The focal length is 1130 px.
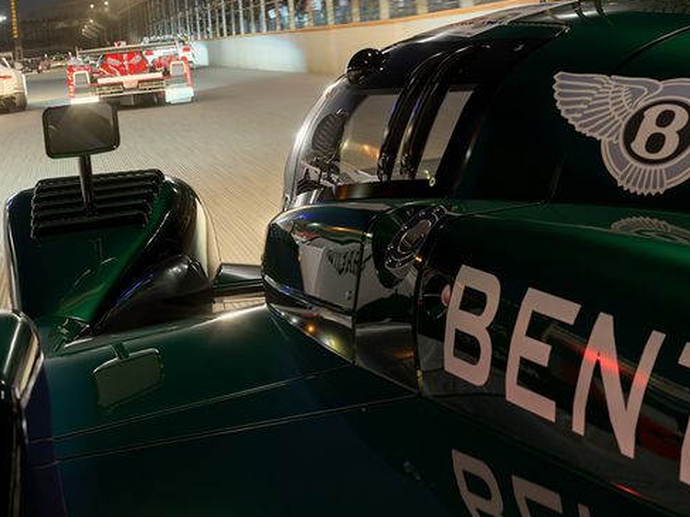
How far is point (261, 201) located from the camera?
810 cm

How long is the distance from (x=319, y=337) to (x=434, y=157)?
29.9 inches

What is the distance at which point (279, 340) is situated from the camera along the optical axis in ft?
6.22

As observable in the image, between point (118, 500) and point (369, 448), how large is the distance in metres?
0.34

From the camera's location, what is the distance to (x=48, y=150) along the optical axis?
329cm

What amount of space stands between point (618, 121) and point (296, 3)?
3069cm

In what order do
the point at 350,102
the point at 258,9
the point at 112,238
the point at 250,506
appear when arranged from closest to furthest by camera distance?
the point at 250,506, the point at 350,102, the point at 112,238, the point at 258,9

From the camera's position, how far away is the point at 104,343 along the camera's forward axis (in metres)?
2.20

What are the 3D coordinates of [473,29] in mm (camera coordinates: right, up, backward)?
(235, 425, -2118)

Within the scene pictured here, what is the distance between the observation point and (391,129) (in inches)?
84.0

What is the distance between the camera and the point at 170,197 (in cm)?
366

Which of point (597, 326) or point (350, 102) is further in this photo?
point (350, 102)

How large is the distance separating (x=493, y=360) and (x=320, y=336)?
0.48 meters

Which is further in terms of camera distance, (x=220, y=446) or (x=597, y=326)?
(x=220, y=446)

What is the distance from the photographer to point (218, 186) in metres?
9.04

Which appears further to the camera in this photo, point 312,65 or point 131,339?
point 312,65

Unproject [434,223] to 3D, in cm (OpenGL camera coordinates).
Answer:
(12, 5, -153)

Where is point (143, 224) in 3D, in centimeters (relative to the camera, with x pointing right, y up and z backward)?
(-62, 11, -345)

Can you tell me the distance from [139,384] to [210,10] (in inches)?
1994

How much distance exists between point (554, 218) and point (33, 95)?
29.4 m

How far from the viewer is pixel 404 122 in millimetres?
2113

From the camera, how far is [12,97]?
2198 centimetres

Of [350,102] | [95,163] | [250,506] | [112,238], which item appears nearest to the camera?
[250,506]
